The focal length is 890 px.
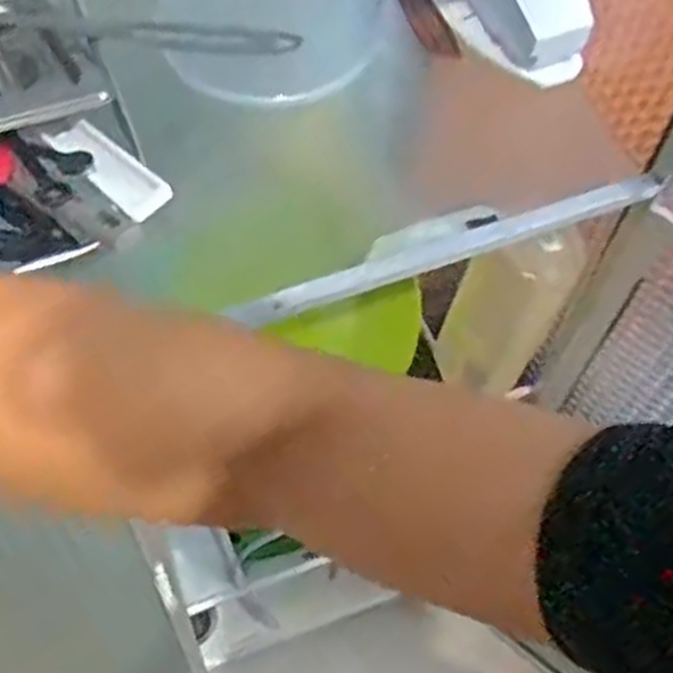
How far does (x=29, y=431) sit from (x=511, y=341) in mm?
549

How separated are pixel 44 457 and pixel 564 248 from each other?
49.8 cm

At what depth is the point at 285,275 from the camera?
68.9cm

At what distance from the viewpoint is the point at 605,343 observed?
72.5 cm

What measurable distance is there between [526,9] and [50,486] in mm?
488

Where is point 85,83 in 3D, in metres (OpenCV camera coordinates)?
(-0.151, -0.152, 0.527)

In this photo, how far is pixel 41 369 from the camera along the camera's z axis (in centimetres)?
28.8

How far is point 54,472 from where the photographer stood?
0.29 meters

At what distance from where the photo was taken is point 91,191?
0.49 m

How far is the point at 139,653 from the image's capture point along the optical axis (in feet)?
4.17

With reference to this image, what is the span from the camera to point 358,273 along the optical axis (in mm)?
556

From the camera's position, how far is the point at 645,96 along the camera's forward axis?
58.1 cm

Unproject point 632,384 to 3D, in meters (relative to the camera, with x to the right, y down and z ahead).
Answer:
(0.236, 0.038, 0.739)

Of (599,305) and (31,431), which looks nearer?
(31,431)

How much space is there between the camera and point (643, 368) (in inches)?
28.36

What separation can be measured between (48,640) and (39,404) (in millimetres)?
1089

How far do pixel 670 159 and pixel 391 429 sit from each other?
362 millimetres

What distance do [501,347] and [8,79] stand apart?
0.46 meters

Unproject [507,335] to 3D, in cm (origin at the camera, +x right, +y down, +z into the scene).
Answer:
(14.4, -0.1, 77.2)
